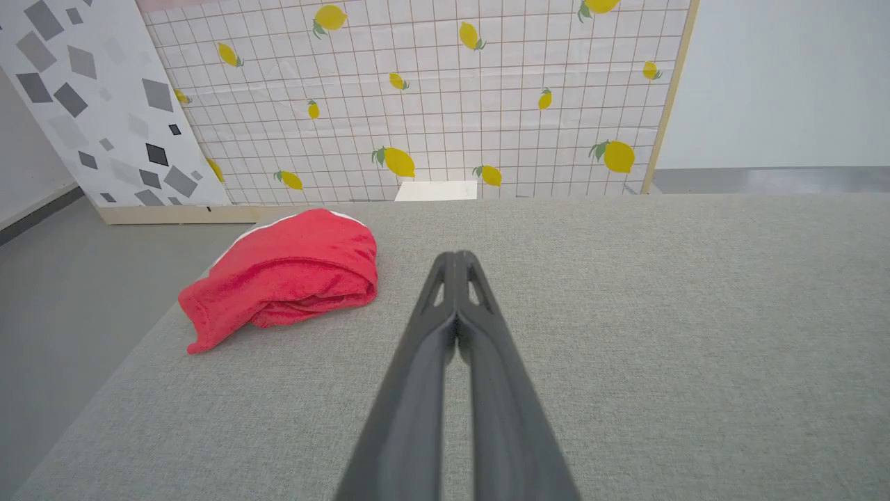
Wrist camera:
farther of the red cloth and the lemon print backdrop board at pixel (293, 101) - the lemon print backdrop board
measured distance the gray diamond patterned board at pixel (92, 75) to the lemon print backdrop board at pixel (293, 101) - 56.8 centimeters
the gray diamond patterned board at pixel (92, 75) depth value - 86.4 centimeters
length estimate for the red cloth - 17.6 centimeters
